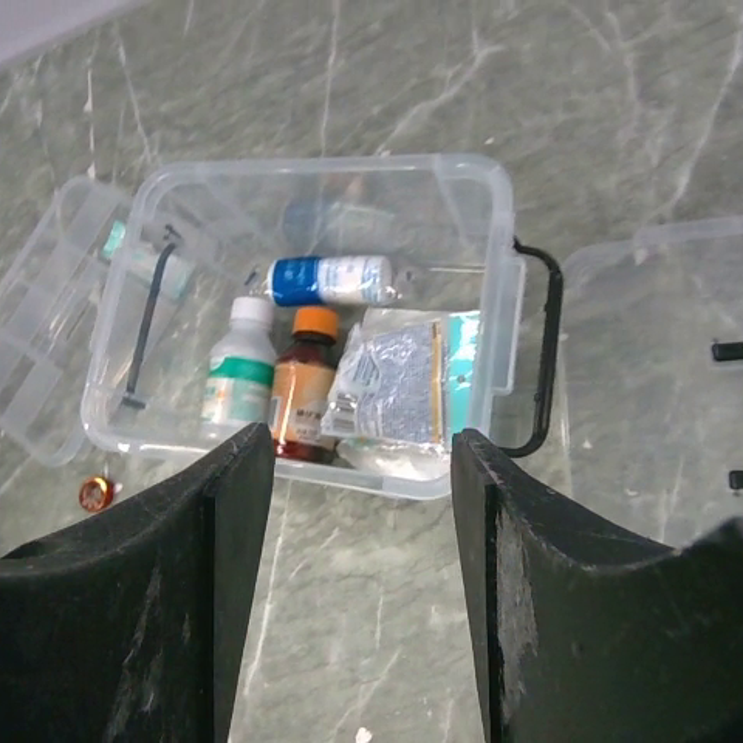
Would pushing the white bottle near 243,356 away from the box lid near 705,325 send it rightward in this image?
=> No.
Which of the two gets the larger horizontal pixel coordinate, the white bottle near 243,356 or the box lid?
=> The box lid.
